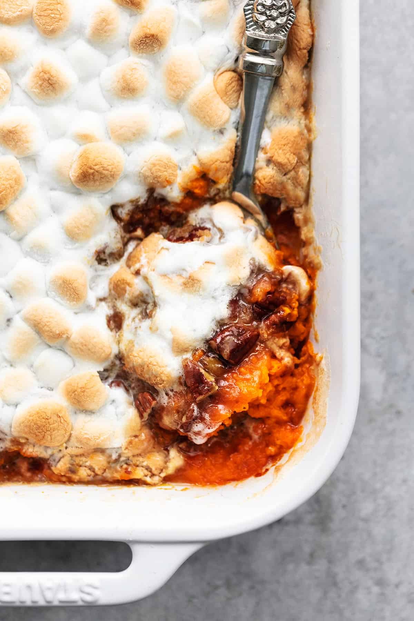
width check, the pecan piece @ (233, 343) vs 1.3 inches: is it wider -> nope
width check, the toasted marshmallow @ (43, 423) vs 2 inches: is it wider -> nope
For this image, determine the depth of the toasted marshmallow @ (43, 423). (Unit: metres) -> 0.328
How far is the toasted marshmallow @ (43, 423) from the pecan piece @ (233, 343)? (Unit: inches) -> 2.9
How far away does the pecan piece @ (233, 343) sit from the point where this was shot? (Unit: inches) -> 12.6
